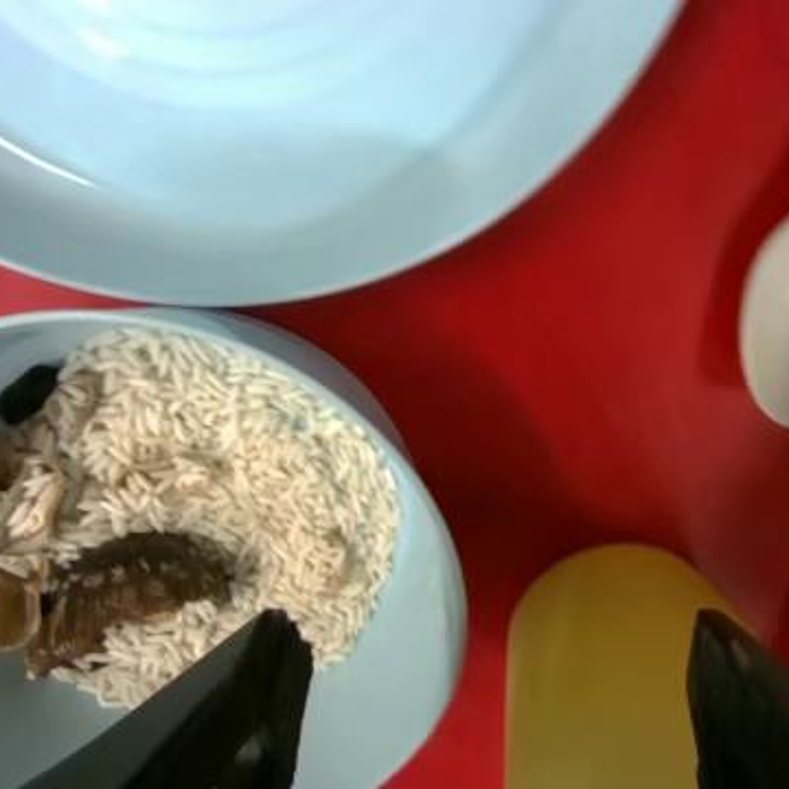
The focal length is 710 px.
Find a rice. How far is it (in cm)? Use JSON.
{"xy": [213, 452], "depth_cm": 16.0}
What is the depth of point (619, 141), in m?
0.155
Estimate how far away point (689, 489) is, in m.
0.190
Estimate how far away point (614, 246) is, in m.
0.164
